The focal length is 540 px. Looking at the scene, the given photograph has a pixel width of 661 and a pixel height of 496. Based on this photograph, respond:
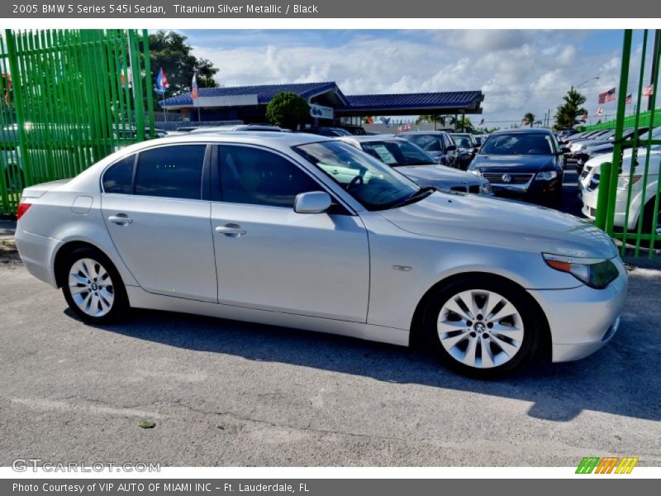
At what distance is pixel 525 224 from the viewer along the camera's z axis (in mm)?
3789

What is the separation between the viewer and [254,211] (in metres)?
4.14

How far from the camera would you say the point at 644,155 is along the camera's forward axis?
25.3 ft

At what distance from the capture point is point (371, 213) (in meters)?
3.89

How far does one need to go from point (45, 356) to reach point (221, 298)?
1455mm

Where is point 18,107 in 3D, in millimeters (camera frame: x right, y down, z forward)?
(-5339, -2397, 9273)

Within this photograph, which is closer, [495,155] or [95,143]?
[95,143]

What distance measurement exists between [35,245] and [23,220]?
0.99 feet

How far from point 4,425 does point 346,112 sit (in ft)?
129

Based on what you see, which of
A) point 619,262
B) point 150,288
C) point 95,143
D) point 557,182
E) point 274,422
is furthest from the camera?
point 557,182

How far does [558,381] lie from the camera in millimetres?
3695

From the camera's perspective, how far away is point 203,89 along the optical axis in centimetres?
3884

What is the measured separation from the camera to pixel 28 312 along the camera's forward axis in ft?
17.4

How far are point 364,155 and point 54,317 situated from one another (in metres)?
3.30

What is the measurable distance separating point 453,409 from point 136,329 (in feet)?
9.44

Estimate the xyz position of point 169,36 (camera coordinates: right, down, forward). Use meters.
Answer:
(-18.03, -23.68, 60.78)

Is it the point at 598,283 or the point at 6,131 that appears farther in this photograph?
the point at 6,131

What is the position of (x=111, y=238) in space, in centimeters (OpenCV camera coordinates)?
(-185, -8, 459)

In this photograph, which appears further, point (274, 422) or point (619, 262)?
point (619, 262)

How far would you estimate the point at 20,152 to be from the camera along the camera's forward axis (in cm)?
956

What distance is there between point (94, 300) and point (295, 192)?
2175mm

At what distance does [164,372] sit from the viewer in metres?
3.96

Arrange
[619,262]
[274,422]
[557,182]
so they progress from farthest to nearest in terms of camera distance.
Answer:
[557,182]
[619,262]
[274,422]
